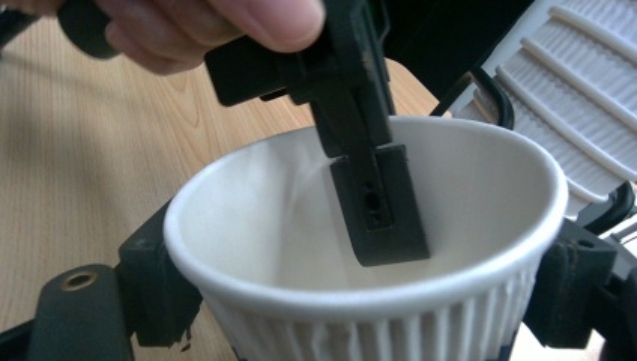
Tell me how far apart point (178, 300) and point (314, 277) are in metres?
0.04

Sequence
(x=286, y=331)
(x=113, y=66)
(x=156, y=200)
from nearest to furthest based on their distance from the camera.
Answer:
(x=286, y=331)
(x=156, y=200)
(x=113, y=66)

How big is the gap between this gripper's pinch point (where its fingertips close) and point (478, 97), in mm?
98

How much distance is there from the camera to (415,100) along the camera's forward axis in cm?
53.4

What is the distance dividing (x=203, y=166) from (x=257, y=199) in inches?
5.02

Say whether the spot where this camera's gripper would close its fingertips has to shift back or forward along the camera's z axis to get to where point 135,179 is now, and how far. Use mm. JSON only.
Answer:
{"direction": "forward", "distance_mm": 61}

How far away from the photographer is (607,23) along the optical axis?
4.58 inches

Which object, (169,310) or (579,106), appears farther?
(579,106)

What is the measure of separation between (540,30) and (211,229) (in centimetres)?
15.6

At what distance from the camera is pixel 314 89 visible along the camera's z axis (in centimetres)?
8.1

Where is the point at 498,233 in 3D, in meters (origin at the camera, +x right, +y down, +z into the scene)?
(0.041, 0.012, 0.074)

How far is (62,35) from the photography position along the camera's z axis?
22.1 centimetres

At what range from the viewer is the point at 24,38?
20.2cm

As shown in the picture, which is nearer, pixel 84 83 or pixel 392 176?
pixel 392 176

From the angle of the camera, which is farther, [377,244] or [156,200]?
[156,200]

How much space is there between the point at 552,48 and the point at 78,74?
0.26m

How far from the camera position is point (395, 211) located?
0.09 metres

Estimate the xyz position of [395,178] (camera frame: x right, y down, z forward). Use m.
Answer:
(0.020, 0.000, 0.083)

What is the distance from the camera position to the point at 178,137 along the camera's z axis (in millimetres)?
210

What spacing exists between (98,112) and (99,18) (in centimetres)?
9.4

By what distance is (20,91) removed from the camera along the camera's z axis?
0.17m

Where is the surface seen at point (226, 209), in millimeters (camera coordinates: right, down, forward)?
(-23, 7, 81)

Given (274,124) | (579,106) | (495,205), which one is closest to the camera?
(495,205)

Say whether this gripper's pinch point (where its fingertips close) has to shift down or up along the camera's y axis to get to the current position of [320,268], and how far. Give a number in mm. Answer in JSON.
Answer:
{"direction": "down", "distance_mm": 20}

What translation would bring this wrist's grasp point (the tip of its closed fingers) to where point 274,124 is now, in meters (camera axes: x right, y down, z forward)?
(-0.046, -0.054, 0.163)

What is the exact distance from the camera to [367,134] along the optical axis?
0.09 meters
